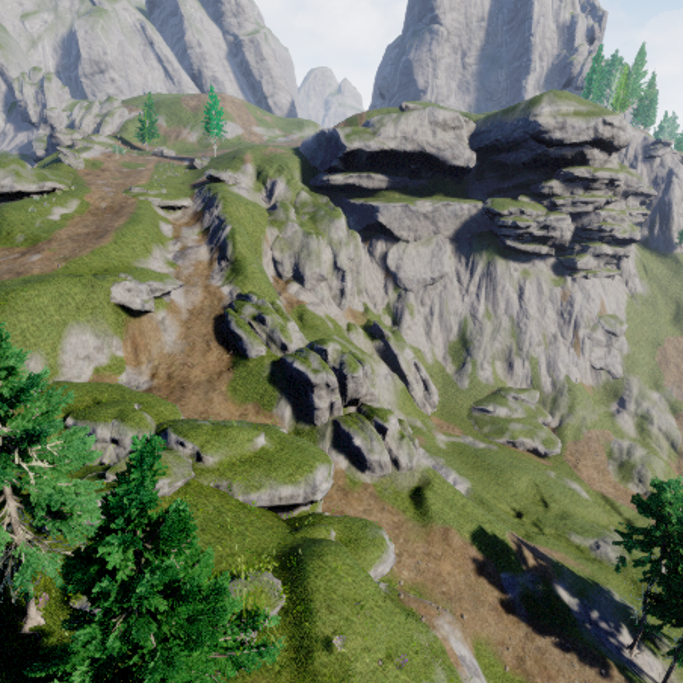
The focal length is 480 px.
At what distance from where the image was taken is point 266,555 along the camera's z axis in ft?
71.2

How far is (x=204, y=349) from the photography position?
143 ft

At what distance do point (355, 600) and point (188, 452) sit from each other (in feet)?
38.8

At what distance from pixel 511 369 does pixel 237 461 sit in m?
52.4

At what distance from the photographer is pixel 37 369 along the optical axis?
36990 mm

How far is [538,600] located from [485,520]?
5.84 m

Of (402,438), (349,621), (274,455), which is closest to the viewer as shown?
(349,621)

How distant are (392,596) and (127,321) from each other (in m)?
30.2

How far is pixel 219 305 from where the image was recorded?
1868 inches

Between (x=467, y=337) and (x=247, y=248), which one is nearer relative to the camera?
(x=247, y=248)

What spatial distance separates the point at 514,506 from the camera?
49.3m

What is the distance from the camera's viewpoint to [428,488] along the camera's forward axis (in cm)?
3719

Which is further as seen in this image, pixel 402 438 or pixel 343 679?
pixel 402 438

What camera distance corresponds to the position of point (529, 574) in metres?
34.4

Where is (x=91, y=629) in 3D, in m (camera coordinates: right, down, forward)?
(-4.66, 5.35, 9.52)

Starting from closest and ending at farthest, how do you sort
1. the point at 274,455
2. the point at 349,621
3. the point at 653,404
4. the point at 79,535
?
the point at 79,535 → the point at 349,621 → the point at 274,455 → the point at 653,404

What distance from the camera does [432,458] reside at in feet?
167

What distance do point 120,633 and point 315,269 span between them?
5412cm

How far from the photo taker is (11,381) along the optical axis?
51.6ft

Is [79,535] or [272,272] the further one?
[272,272]

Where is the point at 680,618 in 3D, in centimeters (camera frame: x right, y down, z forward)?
(1910, 1549, 2770)

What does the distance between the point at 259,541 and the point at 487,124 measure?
69.6 m

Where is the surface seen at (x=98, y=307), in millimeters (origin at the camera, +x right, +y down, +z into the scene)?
(-19866, -2918, 40150)
